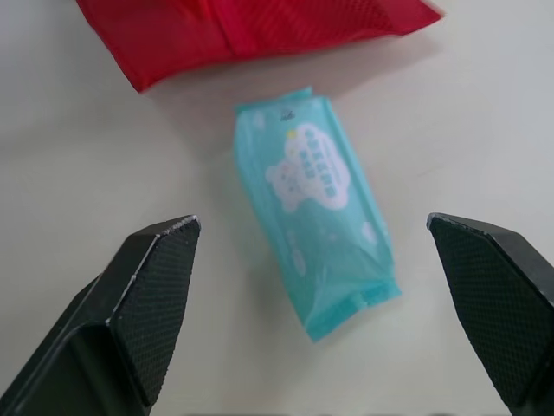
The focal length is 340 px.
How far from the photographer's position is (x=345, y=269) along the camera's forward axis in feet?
0.41

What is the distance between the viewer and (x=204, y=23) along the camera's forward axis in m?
0.16

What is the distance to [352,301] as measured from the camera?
0.422ft

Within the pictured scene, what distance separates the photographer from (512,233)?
0.246 feet

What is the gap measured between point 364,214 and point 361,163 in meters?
0.04

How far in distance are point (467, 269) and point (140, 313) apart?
74 millimetres

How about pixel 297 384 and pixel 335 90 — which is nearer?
pixel 297 384

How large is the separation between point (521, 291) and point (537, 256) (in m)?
0.01

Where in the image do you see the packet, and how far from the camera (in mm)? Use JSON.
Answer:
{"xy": [317, 209], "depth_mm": 131}

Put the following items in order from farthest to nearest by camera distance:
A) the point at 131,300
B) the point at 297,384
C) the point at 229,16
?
the point at 229,16
the point at 297,384
the point at 131,300

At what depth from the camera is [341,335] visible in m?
0.13

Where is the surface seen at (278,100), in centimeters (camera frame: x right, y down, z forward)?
(-0.1, -5.0, 15.5)

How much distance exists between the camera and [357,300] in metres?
0.13

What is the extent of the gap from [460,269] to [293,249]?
0.190 feet

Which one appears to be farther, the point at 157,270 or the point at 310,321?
the point at 310,321

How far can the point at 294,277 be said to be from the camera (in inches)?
4.95

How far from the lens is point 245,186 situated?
0.465 ft

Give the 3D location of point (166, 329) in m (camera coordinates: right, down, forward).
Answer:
(-0.025, 0.027, 0.073)
